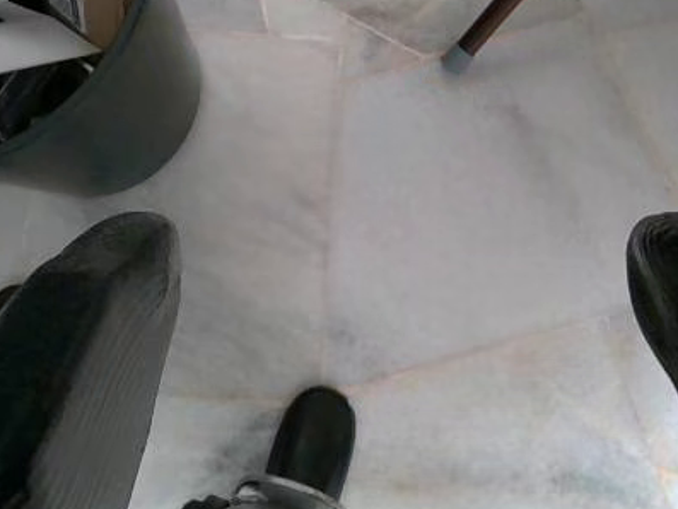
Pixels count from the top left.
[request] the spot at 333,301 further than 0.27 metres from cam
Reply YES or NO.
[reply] YES
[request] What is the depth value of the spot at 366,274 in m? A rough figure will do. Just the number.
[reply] 0.68
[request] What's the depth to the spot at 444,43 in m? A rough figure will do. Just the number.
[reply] 0.69
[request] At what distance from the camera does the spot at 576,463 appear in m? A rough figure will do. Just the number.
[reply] 0.66
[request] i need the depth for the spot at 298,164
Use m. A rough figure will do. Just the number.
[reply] 0.68
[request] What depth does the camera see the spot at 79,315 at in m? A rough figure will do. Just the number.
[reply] 0.07
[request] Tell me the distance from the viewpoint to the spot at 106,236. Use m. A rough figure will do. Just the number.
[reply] 0.08
